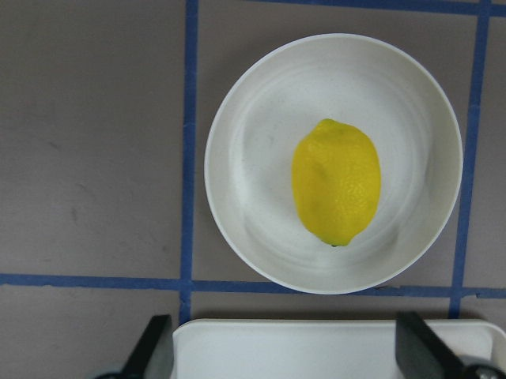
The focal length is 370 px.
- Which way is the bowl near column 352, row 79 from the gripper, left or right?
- right
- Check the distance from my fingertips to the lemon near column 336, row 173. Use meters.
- roughly 0.113 m
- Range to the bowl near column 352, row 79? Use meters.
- roughly 0.290 m
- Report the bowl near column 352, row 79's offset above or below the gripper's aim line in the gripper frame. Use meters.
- 0.129 m up
